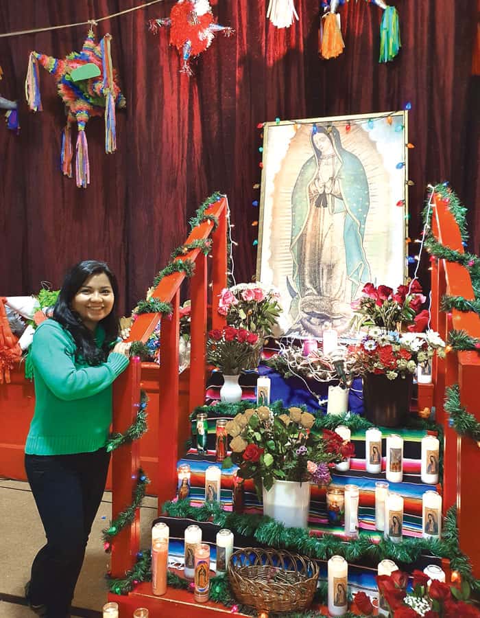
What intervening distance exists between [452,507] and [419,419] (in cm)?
60

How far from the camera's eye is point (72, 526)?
1.84 m

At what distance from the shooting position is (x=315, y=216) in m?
3.57

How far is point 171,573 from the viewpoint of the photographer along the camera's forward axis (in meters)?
2.02

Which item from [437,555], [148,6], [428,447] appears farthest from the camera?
[148,6]

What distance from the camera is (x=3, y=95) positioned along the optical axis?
432cm

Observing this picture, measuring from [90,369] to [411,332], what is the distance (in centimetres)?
163

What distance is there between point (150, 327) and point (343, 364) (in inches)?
41.4

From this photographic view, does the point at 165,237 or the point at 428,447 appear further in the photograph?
the point at 165,237

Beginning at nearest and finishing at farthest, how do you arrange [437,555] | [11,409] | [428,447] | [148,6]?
[437,555]
[428,447]
[11,409]
[148,6]

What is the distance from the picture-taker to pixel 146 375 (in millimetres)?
3150

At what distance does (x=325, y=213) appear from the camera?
3.55 metres

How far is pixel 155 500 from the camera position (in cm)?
302

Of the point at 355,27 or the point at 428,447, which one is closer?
the point at 428,447

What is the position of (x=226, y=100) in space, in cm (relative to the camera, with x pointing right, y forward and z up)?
(-10, 394, 149)

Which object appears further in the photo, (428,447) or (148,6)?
(148,6)

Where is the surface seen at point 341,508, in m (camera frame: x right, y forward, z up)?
(0.39, 2.10, -0.76)

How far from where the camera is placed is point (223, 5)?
388 cm

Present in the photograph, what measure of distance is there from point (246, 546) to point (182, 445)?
1.07 meters

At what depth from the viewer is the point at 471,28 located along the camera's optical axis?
3.42 metres

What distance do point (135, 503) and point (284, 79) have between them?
2.98 m

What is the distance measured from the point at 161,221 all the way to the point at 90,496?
8.09 feet

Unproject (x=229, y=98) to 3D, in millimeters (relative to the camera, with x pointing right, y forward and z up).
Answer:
(-76, 3928, 1500)
